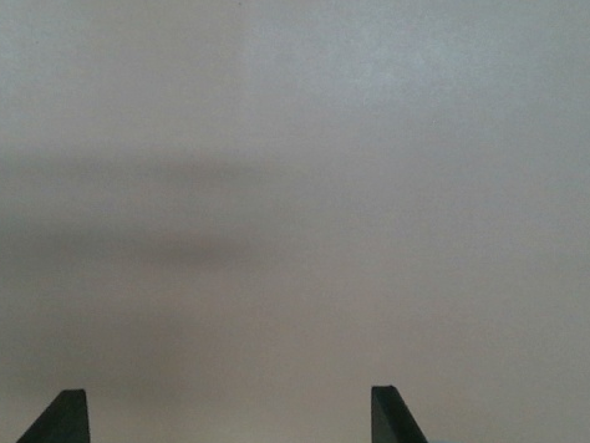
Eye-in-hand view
* **depth to pixel (x=423, y=101):** 57 cm
* **distance from pixel (x=423, y=101) to pixel (x=245, y=55):** 21 cm
* **measured depth of pixel (x=291, y=172):** 59 cm
